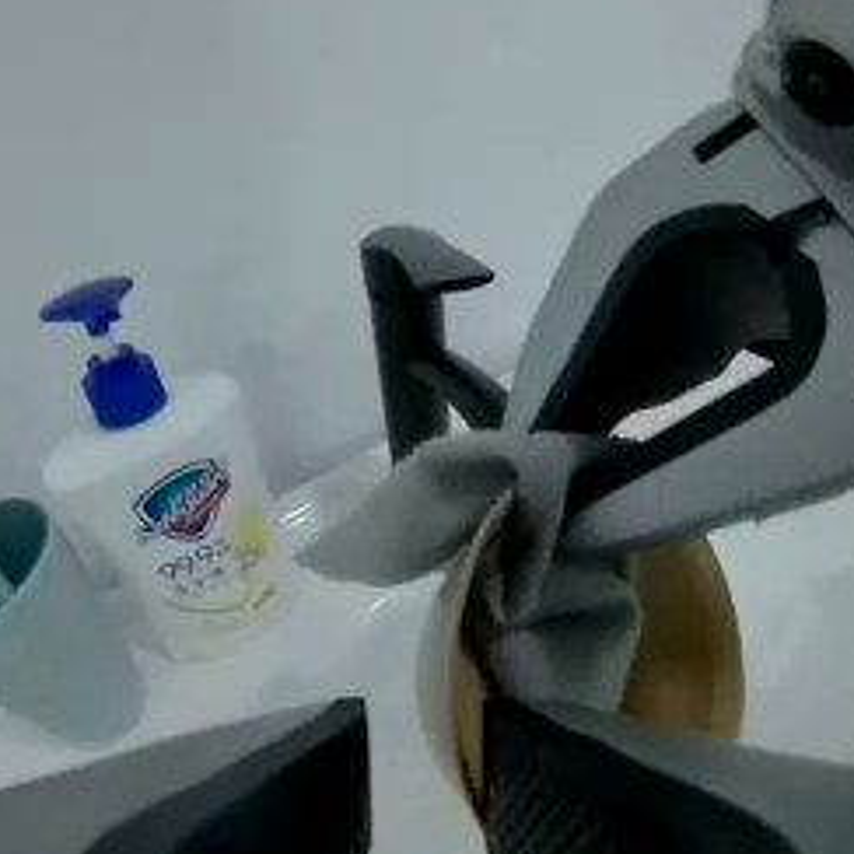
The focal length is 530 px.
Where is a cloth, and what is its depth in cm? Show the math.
Position in the image: (551, 624)
Edges: (319, 536), (631, 577)
Span in pixels = sqrt((631 - 319)^2 + (577 - 536)^2) = 315 px
Physical span ≈ 8.6 cm
Depth = focal length * physical span / span in pixels = 530 * 8.6 / 315 = 14.5 cm
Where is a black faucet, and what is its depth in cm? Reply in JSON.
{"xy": [411, 267], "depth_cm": 20.9}
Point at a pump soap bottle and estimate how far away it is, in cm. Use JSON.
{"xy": [169, 488], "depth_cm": 20.7}
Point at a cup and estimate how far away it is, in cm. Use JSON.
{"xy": [47, 656], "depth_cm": 18.4}
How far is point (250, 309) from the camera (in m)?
0.321
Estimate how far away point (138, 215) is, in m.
0.259
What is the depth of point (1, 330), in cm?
24.0
